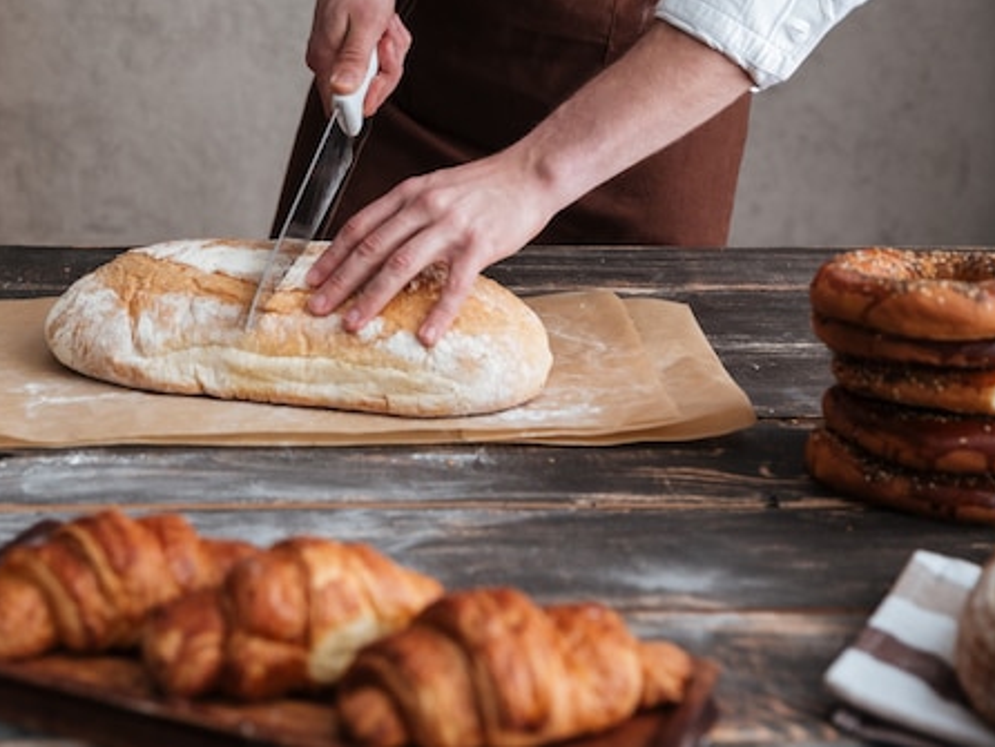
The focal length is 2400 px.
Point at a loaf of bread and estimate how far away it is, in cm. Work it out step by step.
Location: (284, 340)
Endpoints: (52, 313), (547, 366)
Size in the image = √((547 − 52)² + (366 − 313)²) = 498 px
Actual size ≈ 31.7 cm
Distance from the camera = focal length × actual size ÷ size in the image = 2400 × 31.7 ÷ 498 = 152.8 cm
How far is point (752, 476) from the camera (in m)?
1.427
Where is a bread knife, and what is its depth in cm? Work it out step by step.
Location: (315, 190)
Endpoints: (250, 328), (378, 52)
Size in the image = √((378 − 250)² + (328 − 52)²) = 304 px
Actual size ≈ 21.1 cm
Distance from the camera = focal length × actual size ÷ size in the image = 2400 × 21.1 ÷ 304 = 166.6 cm
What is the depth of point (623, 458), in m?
1.449
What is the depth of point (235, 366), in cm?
151.9
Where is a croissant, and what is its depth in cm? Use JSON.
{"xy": [88, 585], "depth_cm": 118.8}
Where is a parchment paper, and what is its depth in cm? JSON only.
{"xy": [63, 406], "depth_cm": 150.1}
